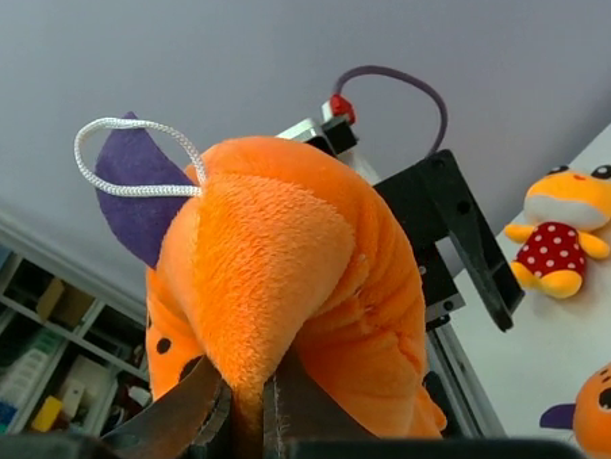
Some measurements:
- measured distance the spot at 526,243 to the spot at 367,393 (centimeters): 64.0
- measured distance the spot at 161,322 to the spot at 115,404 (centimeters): 290.5
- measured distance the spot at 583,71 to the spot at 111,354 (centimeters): 260.8
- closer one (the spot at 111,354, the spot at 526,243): spot at 526,243
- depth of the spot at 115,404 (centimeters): 273.5
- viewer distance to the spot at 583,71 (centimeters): 83.9
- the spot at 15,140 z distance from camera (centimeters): 82.2
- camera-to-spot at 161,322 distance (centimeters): 15.0
